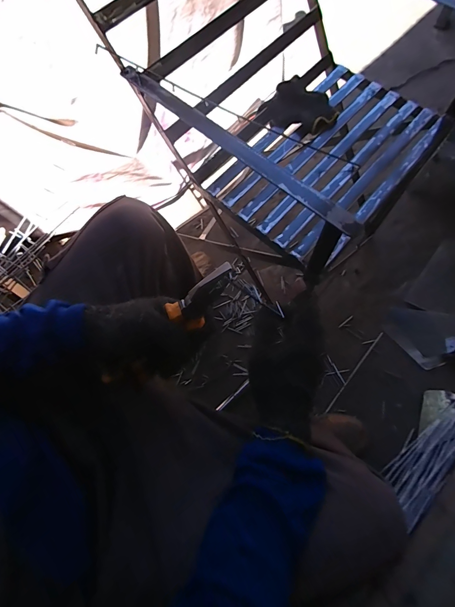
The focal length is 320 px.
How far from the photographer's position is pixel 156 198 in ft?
3.264

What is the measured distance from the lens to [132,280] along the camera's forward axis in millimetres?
439

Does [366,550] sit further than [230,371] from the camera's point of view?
No

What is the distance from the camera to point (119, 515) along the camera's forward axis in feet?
1.158

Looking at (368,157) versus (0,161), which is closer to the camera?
(368,157)

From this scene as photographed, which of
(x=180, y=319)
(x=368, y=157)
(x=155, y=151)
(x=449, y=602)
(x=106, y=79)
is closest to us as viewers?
(x=180, y=319)

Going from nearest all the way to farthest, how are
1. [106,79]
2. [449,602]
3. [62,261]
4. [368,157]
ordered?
[62,261] < [368,157] < [449,602] < [106,79]

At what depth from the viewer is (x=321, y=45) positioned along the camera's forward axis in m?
0.641

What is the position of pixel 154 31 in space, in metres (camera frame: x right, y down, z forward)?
(-0.201, -0.750, 0.834)

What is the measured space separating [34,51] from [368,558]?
1118 millimetres

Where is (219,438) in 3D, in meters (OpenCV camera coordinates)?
(-0.010, 0.156, 0.376)

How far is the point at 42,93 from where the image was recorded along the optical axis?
0.768m

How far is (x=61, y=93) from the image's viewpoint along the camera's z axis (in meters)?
0.774

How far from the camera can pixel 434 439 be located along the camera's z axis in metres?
0.820

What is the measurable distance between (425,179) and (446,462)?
77.8 cm

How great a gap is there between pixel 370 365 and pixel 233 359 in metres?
0.375

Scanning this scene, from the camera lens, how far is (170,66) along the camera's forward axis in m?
0.476

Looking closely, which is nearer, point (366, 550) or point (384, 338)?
point (366, 550)

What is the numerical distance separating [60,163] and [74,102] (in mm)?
166

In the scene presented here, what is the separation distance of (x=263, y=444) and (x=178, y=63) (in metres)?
0.550

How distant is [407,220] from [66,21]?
1.071m

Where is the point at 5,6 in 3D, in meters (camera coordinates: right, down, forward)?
(-0.491, -0.657, 0.656)

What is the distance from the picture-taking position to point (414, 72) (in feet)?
3.904
